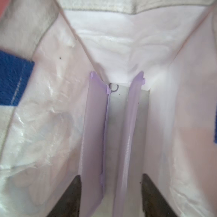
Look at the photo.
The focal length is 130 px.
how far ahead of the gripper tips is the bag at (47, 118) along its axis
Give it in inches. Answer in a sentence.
The forward distance from the fingertips along the tool axis to the bag at (47, 118) is 2.4 in.
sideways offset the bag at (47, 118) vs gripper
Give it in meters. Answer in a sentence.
Measured sideways from the fingers, the position of the bag at (47, 118) is 0.070 m left.
